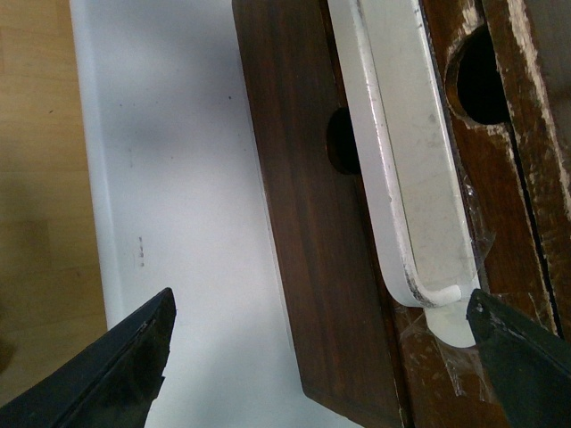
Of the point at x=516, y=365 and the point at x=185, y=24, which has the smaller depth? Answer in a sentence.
Depth-wise, of the point at x=516, y=365 and the point at x=185, y=24, the nearer is the point at x=516, y=365.
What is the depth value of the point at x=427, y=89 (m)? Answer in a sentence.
Looking through the camera, the point at x=427, y=89 is about 0.154 m away.
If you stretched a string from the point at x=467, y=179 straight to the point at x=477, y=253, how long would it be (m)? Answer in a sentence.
Measured in 3D, the distance from the point at x=467, y=179 to the point at x=477, y=253 is 0.031 m.
